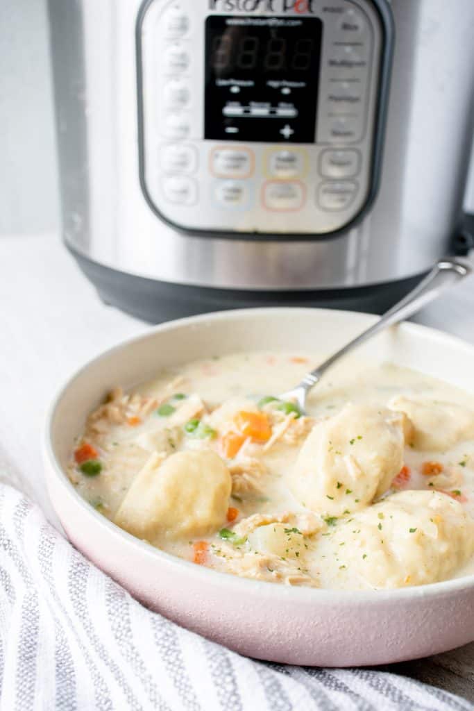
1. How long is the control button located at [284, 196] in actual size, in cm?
That's around 2.4 centimetres.
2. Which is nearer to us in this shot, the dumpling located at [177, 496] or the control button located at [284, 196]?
The dumpling is nearer.
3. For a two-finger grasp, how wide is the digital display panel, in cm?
That'd be about 6.1 centimetres.
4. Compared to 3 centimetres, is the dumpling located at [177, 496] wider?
Yes
